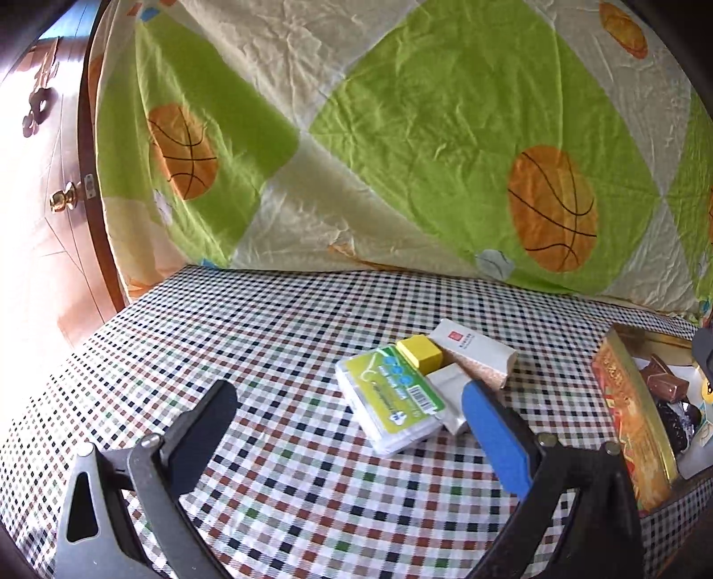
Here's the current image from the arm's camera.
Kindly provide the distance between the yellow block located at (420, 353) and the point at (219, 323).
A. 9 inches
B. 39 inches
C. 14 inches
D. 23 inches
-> A. 9 inches
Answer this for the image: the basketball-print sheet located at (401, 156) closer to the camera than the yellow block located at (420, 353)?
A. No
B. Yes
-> A. No
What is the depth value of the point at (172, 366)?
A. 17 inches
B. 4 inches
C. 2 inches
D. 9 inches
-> D. 9 inches
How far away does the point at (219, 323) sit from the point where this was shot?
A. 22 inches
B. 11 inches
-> B. 11 inches
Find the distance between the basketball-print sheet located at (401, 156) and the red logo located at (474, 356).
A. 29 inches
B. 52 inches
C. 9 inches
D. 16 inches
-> C. 9 inches
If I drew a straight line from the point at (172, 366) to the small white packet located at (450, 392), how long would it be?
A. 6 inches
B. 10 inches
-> B. 10 inches
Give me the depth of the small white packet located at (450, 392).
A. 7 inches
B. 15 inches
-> A. 7 inches
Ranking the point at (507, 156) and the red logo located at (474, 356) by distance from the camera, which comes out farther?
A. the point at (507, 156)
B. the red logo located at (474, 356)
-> A. the point at (507, 156)
